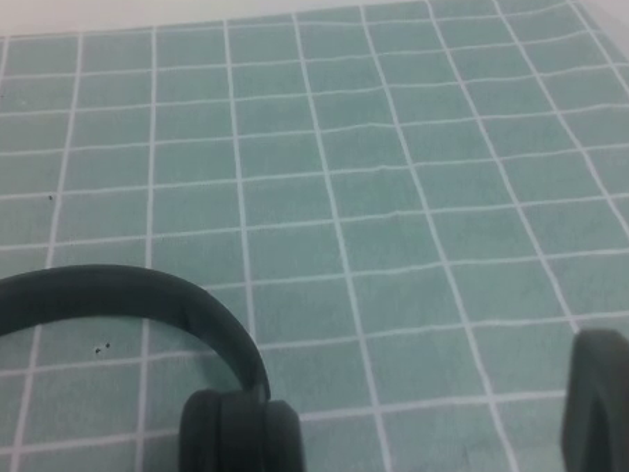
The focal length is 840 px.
- What depth would a depth sensor at the camera report for point x=572, y=99?
- 49.5cm
- What's the camera's distance to point x=317, y=381?
- 33.6cm
- Give the depth of point x=400, y=410 relative to the camera.
- 32.6cm
